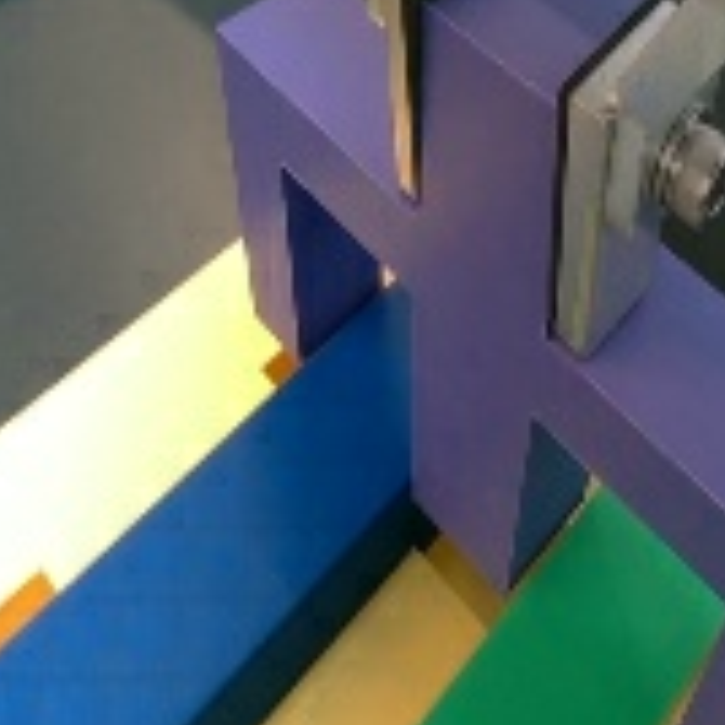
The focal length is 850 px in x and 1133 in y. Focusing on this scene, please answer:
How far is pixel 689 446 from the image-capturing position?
125 millimetres

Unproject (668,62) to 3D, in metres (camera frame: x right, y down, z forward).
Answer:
(0.038, -0.028, 0.102)

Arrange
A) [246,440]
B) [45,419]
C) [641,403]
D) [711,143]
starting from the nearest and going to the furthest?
[711,143]
[641,403]
[246,440]
[45,419]

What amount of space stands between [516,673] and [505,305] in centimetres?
6.7

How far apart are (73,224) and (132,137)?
4.4 cm

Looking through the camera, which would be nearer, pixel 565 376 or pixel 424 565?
pixel 565 376

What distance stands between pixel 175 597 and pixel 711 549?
11.2 centimetres

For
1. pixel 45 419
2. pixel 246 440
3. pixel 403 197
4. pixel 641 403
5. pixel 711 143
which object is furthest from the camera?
pixel 45 419

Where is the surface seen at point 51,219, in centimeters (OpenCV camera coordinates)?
(-12.3, -4.3, 35.6)

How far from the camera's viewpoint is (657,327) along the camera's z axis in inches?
5.41

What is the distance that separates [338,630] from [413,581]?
0.022 metres

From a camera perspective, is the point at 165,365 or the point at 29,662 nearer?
the point at 29,662

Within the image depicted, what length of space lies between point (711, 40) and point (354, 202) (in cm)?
7.9

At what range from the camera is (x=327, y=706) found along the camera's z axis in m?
0.201

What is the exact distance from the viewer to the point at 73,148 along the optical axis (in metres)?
0.377

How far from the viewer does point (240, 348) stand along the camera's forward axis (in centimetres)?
25.5

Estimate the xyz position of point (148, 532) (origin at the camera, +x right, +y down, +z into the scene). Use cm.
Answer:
(-4.7, 2.8, 19.3)

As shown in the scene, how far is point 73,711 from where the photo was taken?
0.174 m

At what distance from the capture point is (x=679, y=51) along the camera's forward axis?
10.2 centimetres

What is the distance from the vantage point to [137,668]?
0.583 ft

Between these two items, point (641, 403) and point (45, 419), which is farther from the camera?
point (45, 419)

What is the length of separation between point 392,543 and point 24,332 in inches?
7.12

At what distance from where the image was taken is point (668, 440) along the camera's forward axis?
0.125 meters
